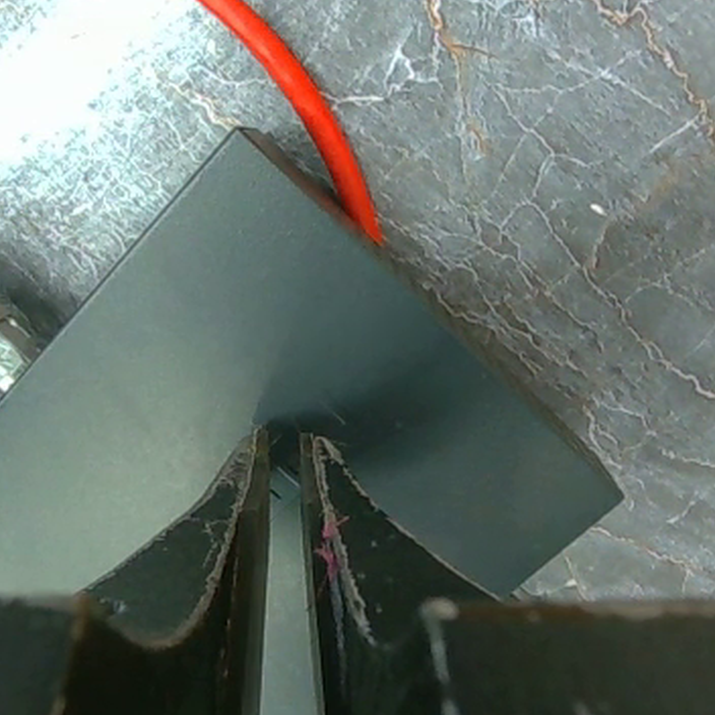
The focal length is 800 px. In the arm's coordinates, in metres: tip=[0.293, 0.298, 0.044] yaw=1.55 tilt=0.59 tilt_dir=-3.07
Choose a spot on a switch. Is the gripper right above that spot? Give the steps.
Switch: at (240, 344)
Spot straight below the gripper: (287, 450)
Gap right in the image ≈ -0.008 m
Gap up in the image ≈ 0.021 m
Image right, in the arm's axes = (cos(yaw), sin(yaw)) = (cos(1.55), sin(1.55)) = (0.021, 1.000)
Image up, in the arm's axes = (-sin(yaw), cos(yaw)) = (-1.000, 0.021)
Move = gap right × image right + gap up × image up = -0.008 × (0.021, 1.000) + 0.021 × (-1.000, 0.021) = (-0.021, -0.008) m
Goal = tip + move = (0.293, 0.298) + (-0.021, -0.008) = (0.272, 0.290) m
Length of the move = √((-0.021)² + (-0.008)²) = 0.022 m
Lined up (within 0.02 m)? 0.022 ≥ 0.02, so no
